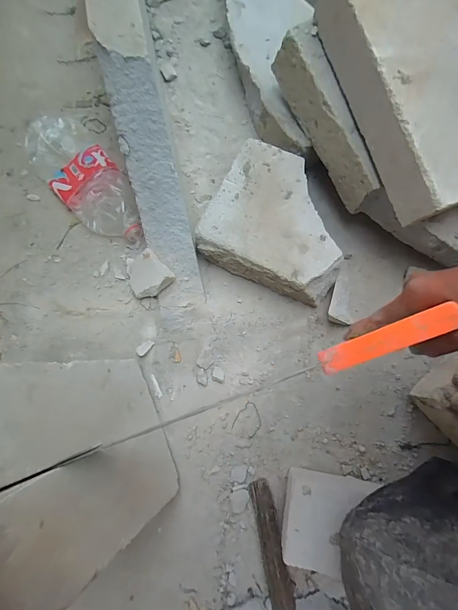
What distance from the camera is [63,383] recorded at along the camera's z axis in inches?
13.47

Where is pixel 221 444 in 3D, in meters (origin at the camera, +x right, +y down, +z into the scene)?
(-0.012, 0.212, 0.493)

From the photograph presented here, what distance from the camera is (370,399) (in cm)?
50.6

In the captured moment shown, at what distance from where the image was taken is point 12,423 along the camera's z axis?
26.9 centimetres

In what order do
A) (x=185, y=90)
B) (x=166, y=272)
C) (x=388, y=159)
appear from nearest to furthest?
1. (x=388, y=159)
2. (x=166, y=272)
3. (x=185, y=90)

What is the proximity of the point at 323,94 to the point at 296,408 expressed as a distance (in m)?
0.458

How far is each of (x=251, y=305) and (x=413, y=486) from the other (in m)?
0.320

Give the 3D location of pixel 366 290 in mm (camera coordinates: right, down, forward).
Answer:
(234, -24, 553)

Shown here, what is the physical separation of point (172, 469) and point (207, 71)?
741mm

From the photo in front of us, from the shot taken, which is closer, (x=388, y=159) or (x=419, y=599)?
(x=419, y=599)

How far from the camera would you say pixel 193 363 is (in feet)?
1.714

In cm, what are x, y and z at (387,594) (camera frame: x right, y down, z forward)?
(12.9, 23.6, 26.5)

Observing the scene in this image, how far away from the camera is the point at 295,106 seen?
51.9 cm

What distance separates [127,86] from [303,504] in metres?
0.591

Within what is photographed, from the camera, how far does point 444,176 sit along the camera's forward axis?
1.244 ft

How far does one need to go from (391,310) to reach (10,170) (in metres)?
0.698

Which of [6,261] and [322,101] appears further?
[6,261]

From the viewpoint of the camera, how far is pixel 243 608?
0.433 meters

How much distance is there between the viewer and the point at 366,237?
0.580 m

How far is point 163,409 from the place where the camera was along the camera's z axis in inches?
19.73

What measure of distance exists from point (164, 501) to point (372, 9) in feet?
2.115

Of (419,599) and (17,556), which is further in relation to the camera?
(419,599)

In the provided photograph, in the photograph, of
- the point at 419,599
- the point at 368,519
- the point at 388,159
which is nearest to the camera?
the point at 419,599
